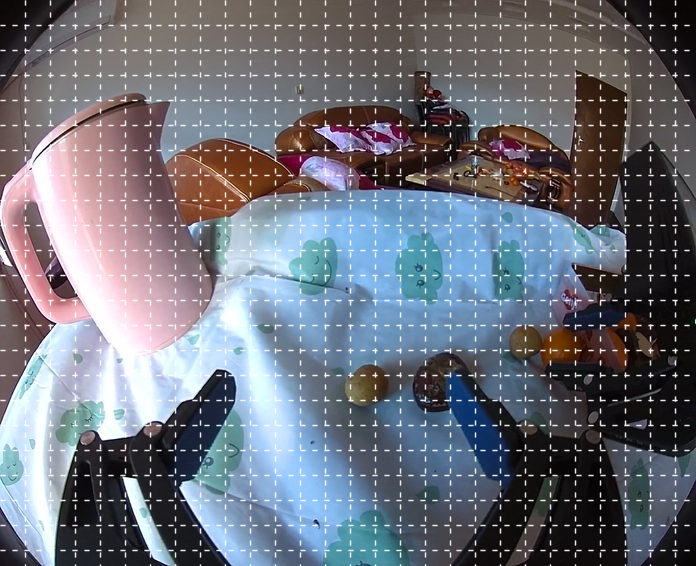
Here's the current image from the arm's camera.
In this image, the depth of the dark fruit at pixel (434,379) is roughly 147mm.
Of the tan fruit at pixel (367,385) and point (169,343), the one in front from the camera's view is the tan fruit at pixel (367,385).
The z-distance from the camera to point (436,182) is 1418mm.
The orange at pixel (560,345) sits 144mm from the camera.
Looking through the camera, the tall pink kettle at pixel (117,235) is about 145mm away.
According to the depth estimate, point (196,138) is 1633mm from the camera.
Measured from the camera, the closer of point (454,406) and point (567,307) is point (454,406).
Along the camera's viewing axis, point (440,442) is 134mm out.
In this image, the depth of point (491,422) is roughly 68mm.
